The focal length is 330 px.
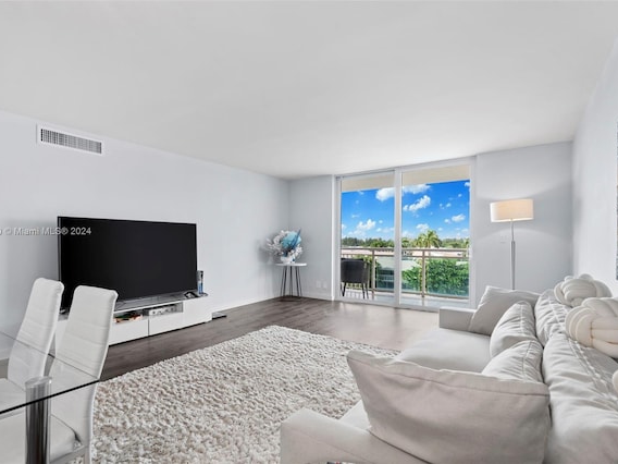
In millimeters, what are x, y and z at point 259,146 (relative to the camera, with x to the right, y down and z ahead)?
(-692, -1181, 4498)

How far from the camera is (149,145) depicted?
173 inches

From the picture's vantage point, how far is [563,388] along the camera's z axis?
964 millimetres

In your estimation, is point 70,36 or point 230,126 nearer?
point 70,36

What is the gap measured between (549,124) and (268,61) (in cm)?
334

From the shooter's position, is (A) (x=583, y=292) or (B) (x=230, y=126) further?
(B) (x=230, y=126)

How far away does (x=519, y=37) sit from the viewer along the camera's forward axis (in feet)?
6.99

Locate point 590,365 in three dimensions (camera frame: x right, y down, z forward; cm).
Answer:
(95, 45, 114)

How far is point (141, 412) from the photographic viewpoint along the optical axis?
221 centimetres

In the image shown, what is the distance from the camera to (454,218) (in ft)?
18.0

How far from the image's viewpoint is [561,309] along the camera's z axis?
196 centimetres

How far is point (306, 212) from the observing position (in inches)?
271

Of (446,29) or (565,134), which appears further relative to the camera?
(565,134)

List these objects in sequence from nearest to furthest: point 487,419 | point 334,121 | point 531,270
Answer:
1. point 487,419
2. point 334,121
3. point 531,270

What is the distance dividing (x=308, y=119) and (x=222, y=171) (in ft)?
8.43

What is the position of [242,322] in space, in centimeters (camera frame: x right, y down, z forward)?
(-97, 131, 468)

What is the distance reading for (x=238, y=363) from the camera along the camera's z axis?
3.10 m

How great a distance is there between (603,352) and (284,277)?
5878 millimetres

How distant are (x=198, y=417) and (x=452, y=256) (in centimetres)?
467

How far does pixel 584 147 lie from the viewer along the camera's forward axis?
341 centimetres

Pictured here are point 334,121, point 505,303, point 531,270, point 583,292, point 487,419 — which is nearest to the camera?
point 487,419

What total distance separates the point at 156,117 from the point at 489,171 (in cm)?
458

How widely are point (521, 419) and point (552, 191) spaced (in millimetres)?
4797
